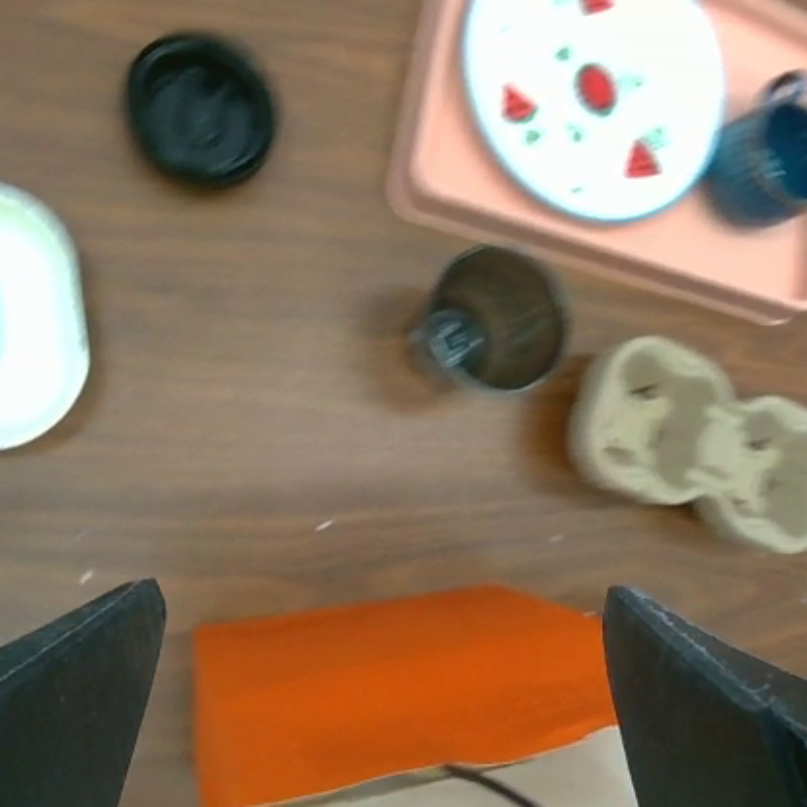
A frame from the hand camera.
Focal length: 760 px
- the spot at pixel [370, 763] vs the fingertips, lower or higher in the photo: lower
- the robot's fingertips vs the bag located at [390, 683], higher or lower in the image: higher
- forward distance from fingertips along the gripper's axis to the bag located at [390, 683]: 0.075m
